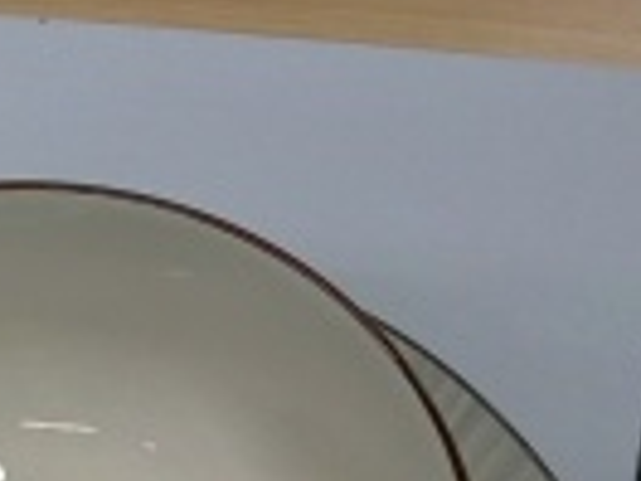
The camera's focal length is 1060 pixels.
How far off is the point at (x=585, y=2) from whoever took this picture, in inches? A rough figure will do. 14 in
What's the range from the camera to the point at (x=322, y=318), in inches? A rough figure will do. 6 in
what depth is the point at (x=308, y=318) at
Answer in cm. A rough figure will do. 14 cm
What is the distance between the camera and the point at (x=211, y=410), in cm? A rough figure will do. 16 cm
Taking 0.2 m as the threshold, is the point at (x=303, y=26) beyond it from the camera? yes
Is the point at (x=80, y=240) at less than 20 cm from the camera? yes
